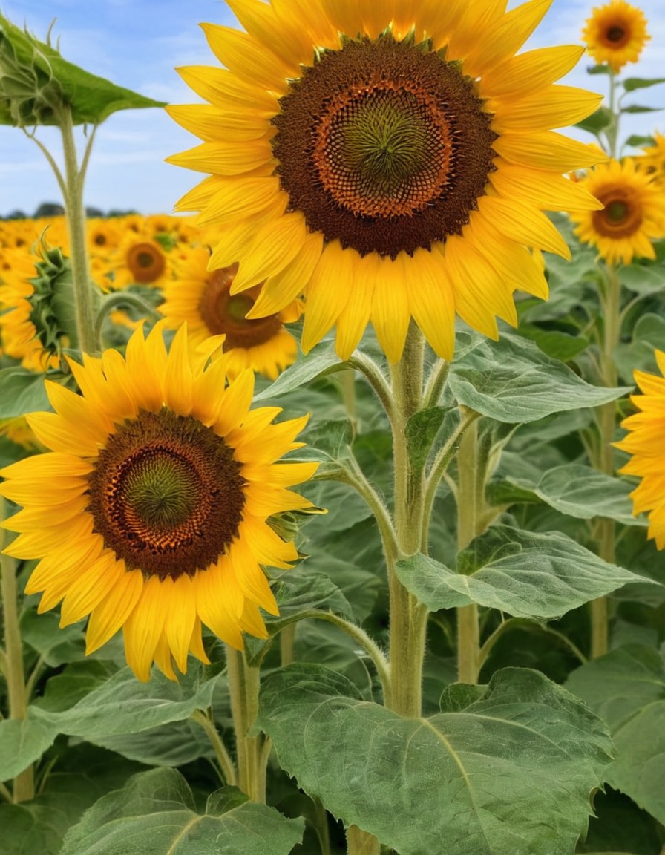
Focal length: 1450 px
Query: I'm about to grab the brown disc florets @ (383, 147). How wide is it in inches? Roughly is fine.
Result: 6
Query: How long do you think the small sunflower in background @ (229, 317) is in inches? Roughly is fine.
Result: 7
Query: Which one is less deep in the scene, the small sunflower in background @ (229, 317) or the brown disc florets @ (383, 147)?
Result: brown disc florets
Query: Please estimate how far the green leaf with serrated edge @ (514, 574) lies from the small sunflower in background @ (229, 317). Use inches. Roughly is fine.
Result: 29
